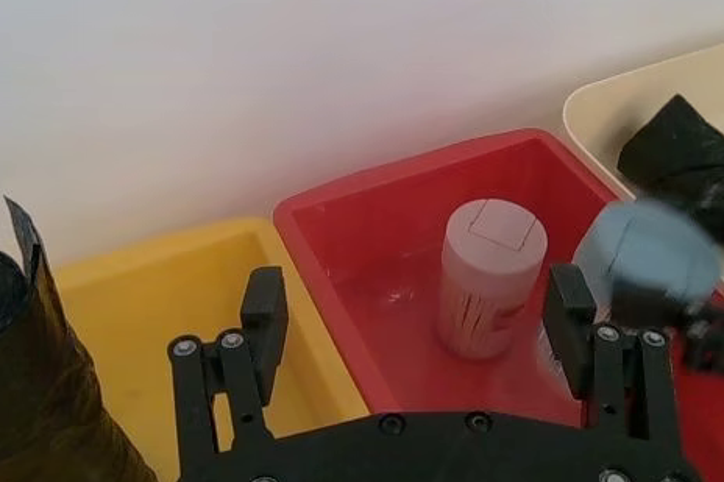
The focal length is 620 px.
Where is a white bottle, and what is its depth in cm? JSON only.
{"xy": [487, 278], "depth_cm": 29.7}
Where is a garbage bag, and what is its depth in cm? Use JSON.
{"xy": [687, 156], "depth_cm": 44.4}
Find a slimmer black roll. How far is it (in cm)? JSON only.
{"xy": [7, 414], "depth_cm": 16.4}
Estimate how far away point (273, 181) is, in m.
0.346
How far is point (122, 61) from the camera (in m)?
0.261
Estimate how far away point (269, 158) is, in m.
0.335
